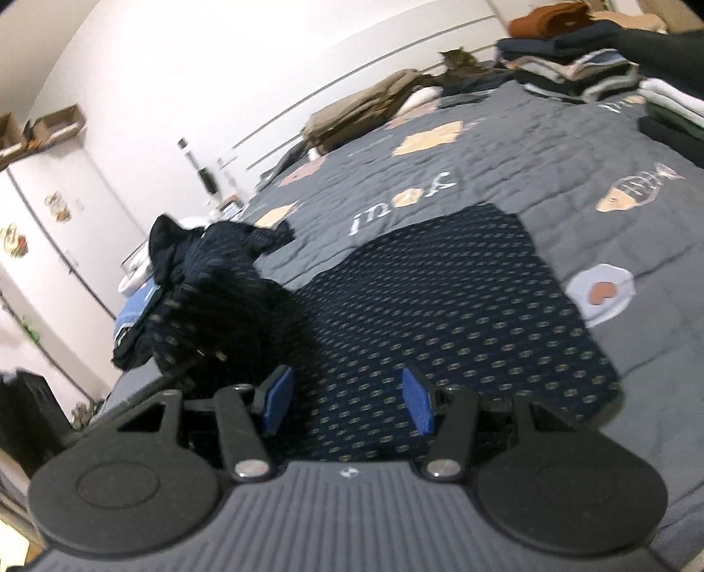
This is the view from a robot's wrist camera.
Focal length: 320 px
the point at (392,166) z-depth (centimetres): 75.7
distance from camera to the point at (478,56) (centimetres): 130.1
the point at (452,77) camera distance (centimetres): 123.8
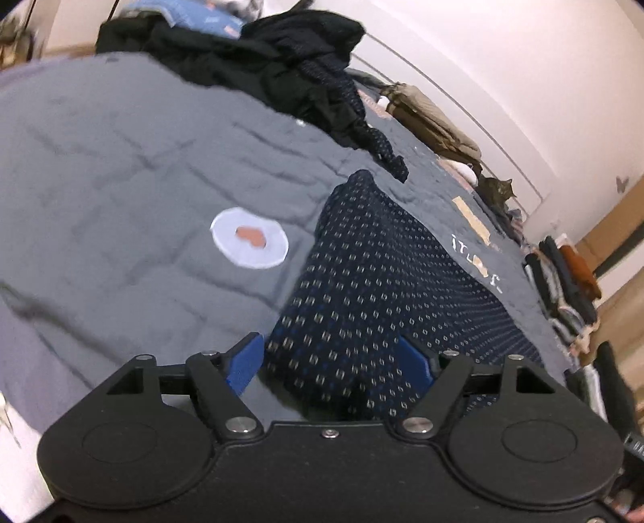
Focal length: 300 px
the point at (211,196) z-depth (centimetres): 24.8
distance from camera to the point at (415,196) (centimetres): 61.7
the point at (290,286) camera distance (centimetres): 23.8
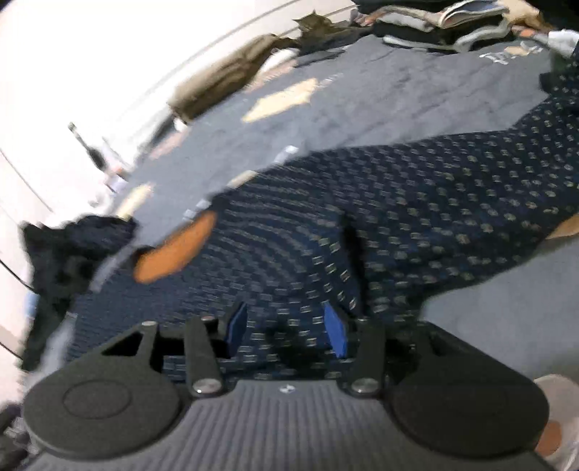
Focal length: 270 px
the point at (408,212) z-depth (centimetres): 16.9
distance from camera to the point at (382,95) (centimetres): 33.7
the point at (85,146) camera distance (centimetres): 148.0
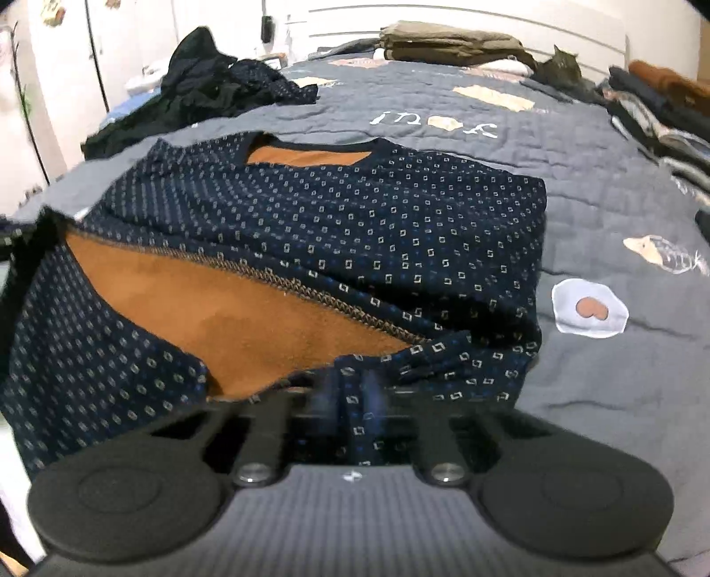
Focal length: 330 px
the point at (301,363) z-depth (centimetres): 16.1
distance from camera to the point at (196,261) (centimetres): 20.1
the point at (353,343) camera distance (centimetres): 16.6
